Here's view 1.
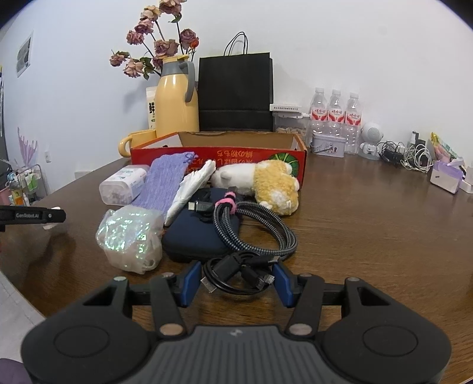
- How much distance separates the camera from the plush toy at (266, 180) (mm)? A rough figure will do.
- 281mm
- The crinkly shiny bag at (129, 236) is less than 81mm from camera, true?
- no
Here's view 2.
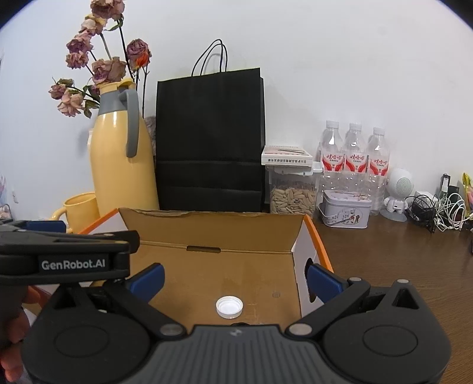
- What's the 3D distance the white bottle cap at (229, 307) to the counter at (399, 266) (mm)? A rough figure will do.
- 297mm
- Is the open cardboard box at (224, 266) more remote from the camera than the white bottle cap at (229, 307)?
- yes
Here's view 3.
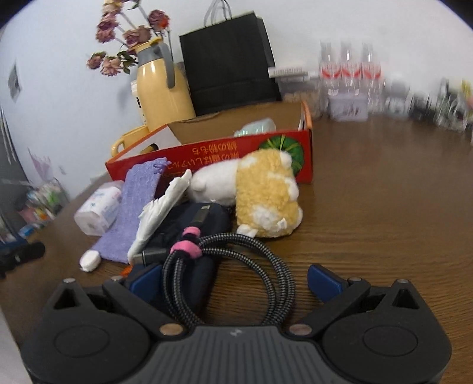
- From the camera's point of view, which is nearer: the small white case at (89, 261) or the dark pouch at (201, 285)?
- the dark pouch
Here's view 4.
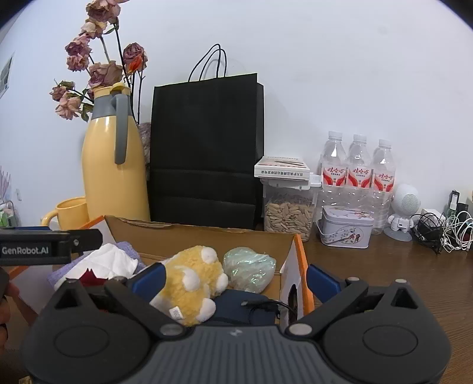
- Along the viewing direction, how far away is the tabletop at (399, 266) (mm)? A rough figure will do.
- 326mm
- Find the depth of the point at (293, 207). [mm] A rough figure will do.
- 413mm
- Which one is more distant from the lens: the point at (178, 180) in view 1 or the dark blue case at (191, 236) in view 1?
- the point at (178, 180) in view 1
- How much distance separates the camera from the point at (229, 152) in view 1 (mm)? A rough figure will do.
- 358mm
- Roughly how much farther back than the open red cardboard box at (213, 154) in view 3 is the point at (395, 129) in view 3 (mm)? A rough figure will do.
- 115mm
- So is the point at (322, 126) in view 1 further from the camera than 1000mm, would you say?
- no
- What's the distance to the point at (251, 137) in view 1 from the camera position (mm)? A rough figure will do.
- 556mm
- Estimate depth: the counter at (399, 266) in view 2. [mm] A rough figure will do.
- 297mm
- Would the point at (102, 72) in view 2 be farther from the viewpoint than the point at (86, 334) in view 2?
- yes
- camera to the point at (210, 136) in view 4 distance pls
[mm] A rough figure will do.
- 432mm
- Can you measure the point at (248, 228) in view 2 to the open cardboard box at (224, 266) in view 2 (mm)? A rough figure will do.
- 68mm
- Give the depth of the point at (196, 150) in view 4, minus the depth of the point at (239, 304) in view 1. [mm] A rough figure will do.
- 286mm
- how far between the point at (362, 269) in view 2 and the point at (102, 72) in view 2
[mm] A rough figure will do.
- 633mm
